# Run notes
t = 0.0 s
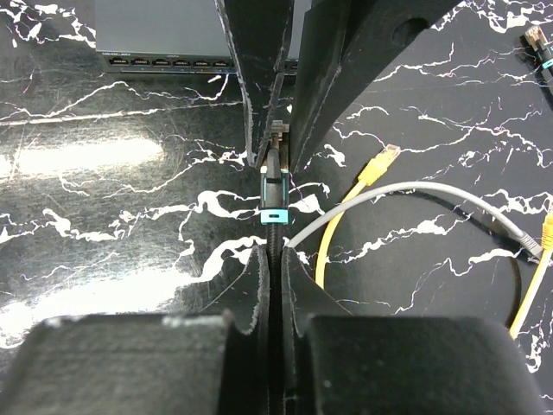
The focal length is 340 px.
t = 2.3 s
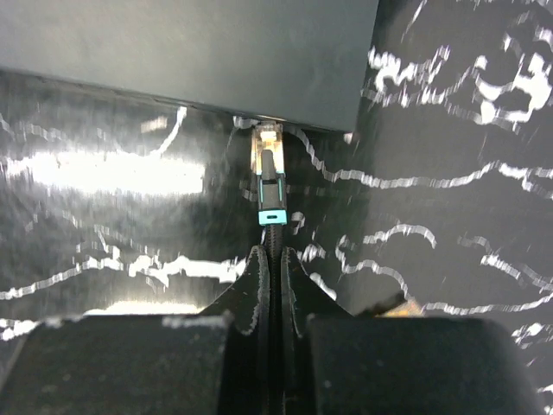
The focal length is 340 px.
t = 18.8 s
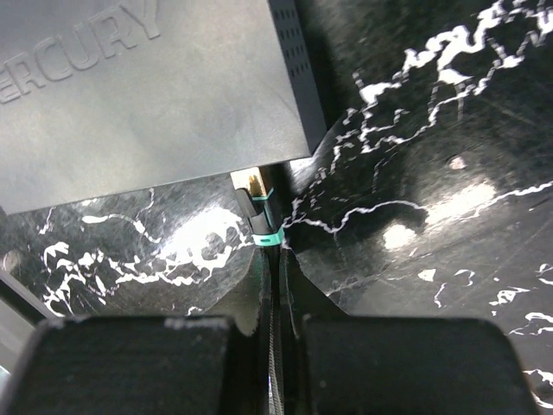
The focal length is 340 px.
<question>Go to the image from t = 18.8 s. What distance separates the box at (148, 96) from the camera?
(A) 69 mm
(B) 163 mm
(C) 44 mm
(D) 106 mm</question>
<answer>(D)</answer>
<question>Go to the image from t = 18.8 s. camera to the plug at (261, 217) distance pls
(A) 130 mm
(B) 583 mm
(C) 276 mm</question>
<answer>(A)</answer>
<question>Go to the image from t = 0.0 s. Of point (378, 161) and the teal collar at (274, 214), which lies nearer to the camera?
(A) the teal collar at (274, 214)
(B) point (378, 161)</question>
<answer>(A)</answer>
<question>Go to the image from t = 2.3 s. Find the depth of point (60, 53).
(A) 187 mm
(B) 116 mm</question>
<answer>(B)</answer>
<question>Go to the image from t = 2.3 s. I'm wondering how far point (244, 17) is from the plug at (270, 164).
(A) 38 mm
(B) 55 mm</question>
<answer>(B)</answer>
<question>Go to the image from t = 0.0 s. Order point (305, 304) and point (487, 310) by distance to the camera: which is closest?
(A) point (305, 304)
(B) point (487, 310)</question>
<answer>(A)</answer>
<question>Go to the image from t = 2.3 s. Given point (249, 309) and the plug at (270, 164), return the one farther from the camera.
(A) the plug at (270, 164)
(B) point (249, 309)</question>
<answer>(A)</answer>
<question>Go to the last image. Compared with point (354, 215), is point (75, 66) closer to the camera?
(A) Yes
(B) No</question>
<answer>(A)</answer>
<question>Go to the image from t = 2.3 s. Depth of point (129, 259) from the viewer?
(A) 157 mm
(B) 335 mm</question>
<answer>(A)</answer>
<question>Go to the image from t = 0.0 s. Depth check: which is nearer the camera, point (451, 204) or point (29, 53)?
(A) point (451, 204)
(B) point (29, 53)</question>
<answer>(B)</answer>
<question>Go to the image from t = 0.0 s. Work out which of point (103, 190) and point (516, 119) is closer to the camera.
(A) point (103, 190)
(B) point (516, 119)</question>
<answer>(A)</answer>
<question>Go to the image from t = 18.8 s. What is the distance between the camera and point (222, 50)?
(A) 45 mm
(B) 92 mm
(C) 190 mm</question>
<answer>(B)</answer>
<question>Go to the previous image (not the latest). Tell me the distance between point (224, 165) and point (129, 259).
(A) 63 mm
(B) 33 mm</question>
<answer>(A)</answer>
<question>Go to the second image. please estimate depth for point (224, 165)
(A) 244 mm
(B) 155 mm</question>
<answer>(B)</answer>
